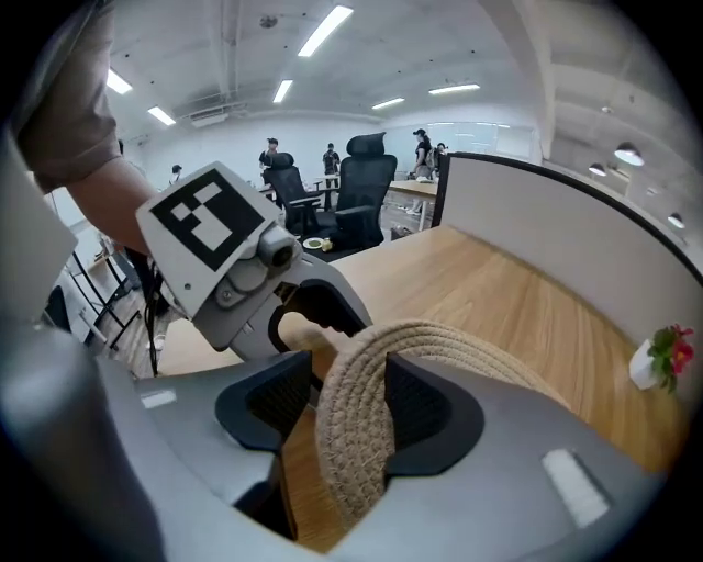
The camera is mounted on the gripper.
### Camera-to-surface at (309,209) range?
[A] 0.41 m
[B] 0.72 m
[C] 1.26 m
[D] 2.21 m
C

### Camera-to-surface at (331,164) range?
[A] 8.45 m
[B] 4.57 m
B

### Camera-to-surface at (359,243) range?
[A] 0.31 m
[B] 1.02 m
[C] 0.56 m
B

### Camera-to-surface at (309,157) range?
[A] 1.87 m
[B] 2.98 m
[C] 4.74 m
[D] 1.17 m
C

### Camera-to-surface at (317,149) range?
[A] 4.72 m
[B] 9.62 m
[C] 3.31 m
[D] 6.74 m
A

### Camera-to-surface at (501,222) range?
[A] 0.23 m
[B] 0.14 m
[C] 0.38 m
C

